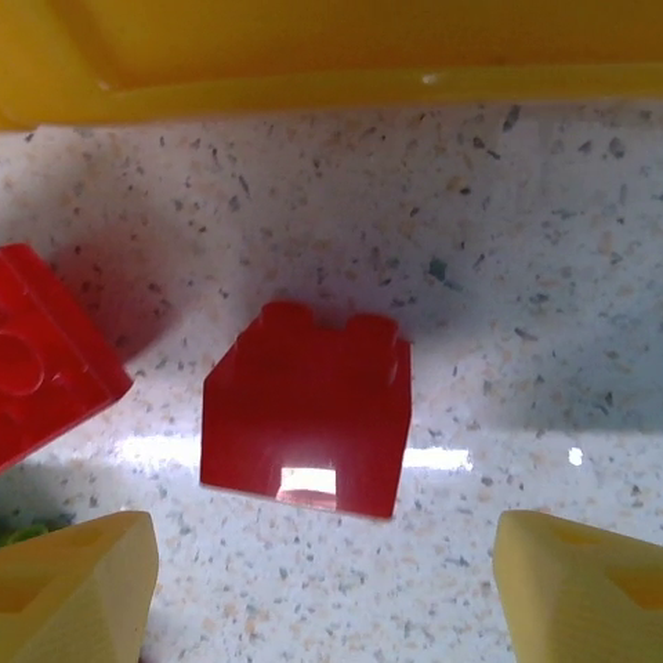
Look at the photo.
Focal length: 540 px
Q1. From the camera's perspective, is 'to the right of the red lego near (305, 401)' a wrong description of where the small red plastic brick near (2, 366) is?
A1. yes

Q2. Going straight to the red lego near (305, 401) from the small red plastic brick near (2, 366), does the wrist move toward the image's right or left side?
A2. right

